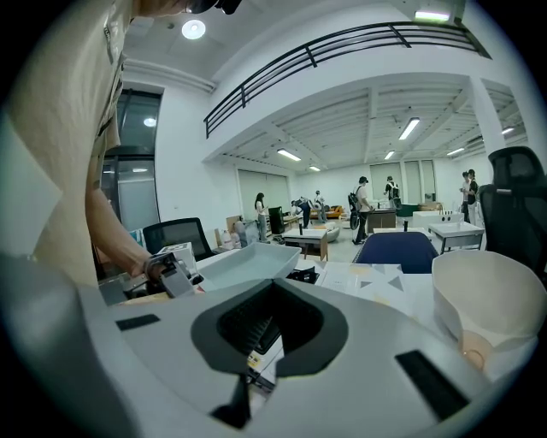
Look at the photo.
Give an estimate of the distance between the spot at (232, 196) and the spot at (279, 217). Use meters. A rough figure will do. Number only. 1.83
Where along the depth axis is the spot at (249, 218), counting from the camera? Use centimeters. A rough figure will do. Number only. 444
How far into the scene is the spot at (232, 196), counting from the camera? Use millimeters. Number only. 3906
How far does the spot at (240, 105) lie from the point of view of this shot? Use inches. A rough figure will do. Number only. 86
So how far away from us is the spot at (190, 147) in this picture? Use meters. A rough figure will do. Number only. 2.78
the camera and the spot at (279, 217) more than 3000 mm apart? yes
